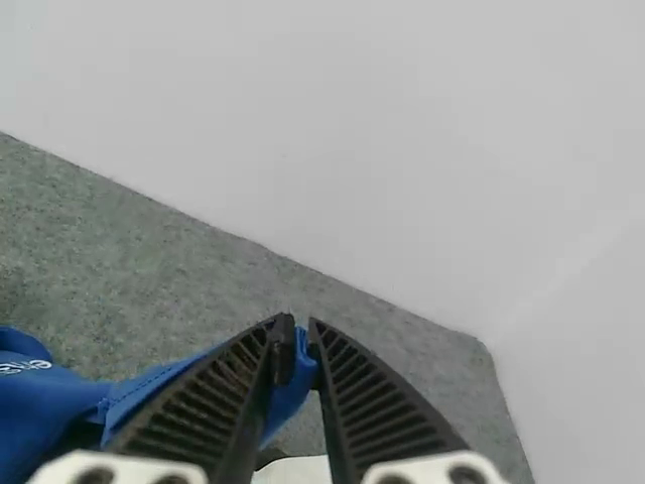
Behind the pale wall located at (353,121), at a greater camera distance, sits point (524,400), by 5 in.
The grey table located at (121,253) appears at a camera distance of 17 in.
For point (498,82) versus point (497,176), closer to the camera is point (498,82).
